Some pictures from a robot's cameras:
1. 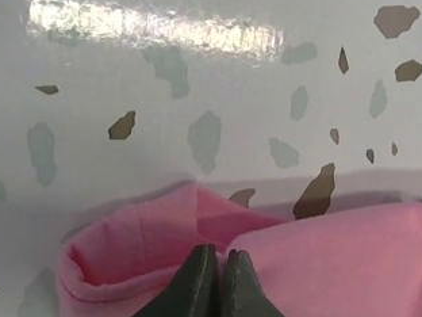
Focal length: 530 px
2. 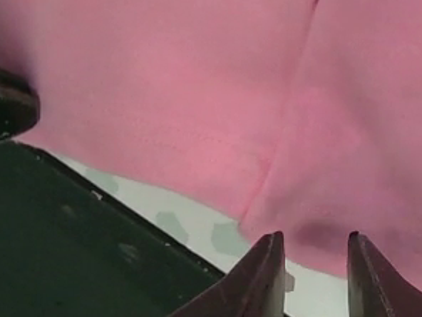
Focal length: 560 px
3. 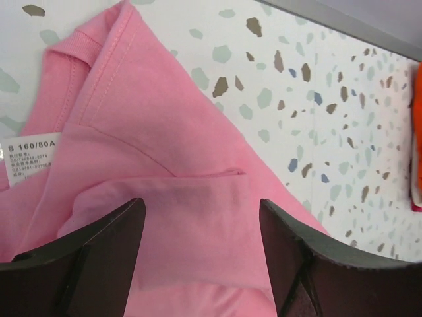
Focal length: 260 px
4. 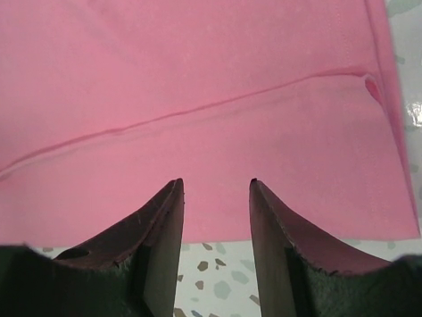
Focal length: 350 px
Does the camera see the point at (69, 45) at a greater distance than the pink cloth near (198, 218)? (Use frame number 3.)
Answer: no
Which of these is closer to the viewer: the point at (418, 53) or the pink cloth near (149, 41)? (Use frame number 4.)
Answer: The point at (418, 53) is closer.
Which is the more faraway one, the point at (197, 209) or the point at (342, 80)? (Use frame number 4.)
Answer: The point at (197, 209) lies farther out.
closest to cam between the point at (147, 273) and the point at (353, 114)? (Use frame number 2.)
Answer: The point at (353, 114) is the nearer one.
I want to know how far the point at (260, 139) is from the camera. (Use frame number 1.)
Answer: Around 17.7 cm.
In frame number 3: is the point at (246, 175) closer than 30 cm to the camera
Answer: yes
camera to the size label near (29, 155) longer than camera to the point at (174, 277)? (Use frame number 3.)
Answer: no
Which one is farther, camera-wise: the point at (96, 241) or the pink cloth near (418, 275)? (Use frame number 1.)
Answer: Farther: the pink cloth near (418, 275)
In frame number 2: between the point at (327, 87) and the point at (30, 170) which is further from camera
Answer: The point at (30, 170) is the more distant one.
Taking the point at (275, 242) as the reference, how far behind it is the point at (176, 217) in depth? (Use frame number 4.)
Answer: 3.6 cm behind.
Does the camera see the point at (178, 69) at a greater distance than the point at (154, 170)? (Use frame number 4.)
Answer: no
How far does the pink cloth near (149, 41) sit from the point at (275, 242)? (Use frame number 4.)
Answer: About 21.5 cm, straight-line.
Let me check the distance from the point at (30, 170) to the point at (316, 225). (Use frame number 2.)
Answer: That's roughly 11.7 cm.
